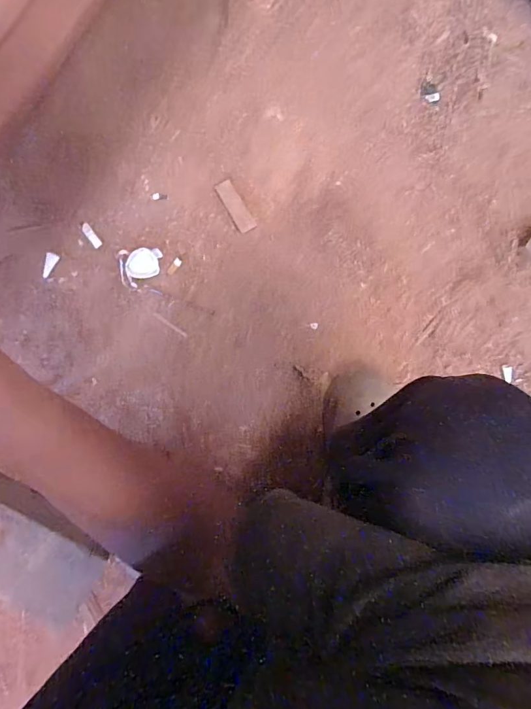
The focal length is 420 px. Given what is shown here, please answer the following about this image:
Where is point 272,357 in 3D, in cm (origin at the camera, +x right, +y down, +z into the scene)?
(1.0, 0.4, 63.6)

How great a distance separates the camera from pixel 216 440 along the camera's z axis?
643 mm

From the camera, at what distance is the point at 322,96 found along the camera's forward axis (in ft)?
1.977

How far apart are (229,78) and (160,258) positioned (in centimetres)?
26.9

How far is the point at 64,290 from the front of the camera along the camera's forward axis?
0.593 metres

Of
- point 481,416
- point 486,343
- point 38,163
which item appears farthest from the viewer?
point 486,343

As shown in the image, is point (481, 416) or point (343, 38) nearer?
point (481, 416)

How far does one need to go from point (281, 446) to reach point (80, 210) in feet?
1.462

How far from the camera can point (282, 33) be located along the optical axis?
0.584 meters

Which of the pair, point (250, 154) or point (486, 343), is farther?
point (486, 343)

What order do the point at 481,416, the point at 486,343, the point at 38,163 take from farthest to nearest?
the point at 486,343
the point at 38,163
the point at 481,416

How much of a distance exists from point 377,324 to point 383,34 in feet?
1.375

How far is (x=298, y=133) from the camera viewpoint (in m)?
0.605

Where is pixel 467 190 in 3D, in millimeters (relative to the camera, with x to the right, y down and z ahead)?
(311, -253, 640)

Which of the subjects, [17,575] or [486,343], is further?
[486,343]

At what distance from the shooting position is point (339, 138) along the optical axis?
609mm

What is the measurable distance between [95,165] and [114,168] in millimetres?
25

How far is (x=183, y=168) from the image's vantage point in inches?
23.22

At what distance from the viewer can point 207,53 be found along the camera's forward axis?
57.0 cm

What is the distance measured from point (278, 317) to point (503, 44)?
1.724ft

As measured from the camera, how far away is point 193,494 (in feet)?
2.073

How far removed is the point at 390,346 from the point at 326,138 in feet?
1.072

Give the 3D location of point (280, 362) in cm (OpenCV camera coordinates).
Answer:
(2.3, 1.1, 63.7)
